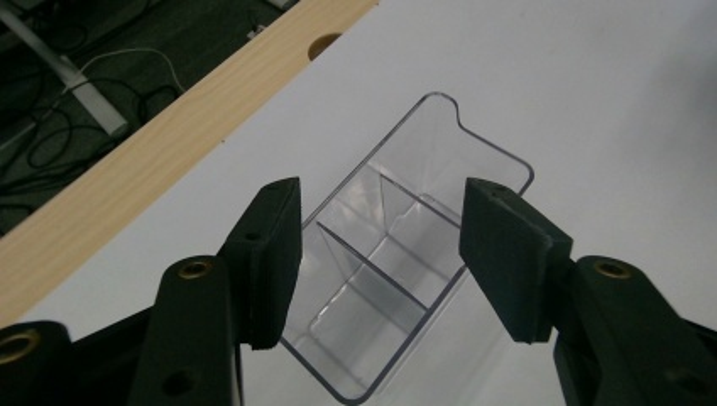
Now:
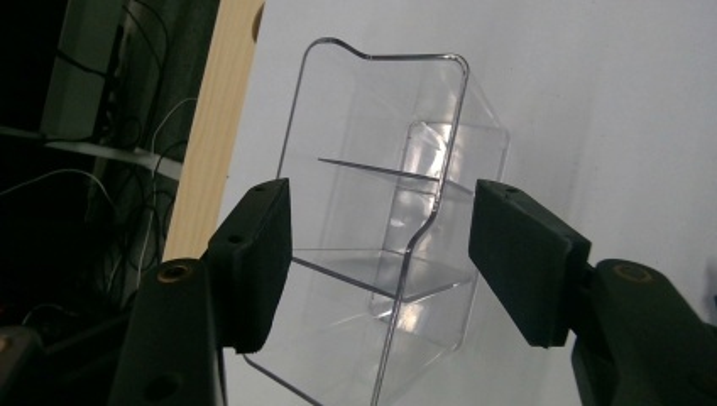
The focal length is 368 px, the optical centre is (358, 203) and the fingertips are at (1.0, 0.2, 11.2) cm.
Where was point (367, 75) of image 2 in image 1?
[442, 140]
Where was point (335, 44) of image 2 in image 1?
[452, 103]
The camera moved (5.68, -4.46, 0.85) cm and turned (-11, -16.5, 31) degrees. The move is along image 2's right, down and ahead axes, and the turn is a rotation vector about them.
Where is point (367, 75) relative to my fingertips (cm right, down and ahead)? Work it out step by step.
Same point in image 1: (442, 140)
Lens distortion: small
Without the rotation = (442, 140) rotated by (11, 16.5, -31) degrees = (494, -16)
Disparity in x = 494 - 367 = 127 px
Pixels from centre = 494 - 358 = 136 px
Depth = (focal length · move right - pixels from centre · move ahead) / disparity = (368 · 5.68 - 136 · 0.85) / 127 = (2090.24 - 115.6) / 127 = 1974.64 / 127 = 15.5 cm
Right of the camera = (x - centre x) · depth / focal length = (367 - 358) · 15.5 / 368 = 0.4 cm
Down from the camera = (y - centre y) · depth / focal length = (75 - 203) · 15.5 / 368 = -5.4 cm
From the fingertips = (right, down, depth) - fingertips = (0.4, -5.4, 15.5) - (1.0, 0.2, 11.2) = (-0.6, -5.6, 4.3) cm
Between the fingers? no
